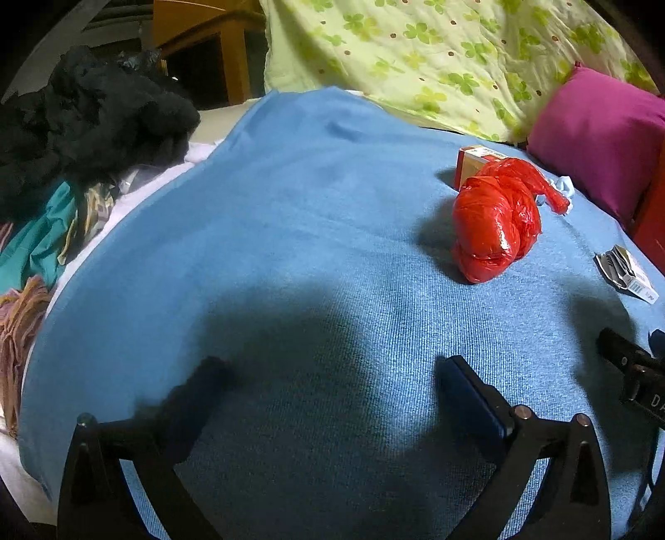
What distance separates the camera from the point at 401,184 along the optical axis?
23.9 cm

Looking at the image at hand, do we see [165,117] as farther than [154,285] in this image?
Yes

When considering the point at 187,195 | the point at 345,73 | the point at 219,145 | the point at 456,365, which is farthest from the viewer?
the point at 345,73

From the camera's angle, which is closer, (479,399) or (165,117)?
(479,399)

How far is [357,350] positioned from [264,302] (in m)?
0.059

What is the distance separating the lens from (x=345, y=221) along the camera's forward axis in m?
0.196

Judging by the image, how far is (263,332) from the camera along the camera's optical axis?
0.413ft

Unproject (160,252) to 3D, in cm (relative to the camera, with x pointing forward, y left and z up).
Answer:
(18.1, 14.7, 2.7)

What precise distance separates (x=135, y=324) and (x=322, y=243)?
14.2cm

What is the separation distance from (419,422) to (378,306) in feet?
0.215

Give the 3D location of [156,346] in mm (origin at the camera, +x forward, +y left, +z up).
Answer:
(118, 101, -35)

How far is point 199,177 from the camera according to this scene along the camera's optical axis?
30.8 centimetres

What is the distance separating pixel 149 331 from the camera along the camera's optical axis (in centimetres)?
12.6

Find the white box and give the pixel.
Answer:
[628,272]

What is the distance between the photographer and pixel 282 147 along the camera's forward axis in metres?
0.369

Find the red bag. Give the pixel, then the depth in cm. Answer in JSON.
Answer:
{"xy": [497, 220], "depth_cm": 11.1}

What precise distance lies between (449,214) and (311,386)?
0.583ft

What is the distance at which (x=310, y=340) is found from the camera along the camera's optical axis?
0.400ft

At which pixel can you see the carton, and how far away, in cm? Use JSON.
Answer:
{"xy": [474, 160], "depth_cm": 19.2}

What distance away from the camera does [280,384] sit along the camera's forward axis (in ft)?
0.347
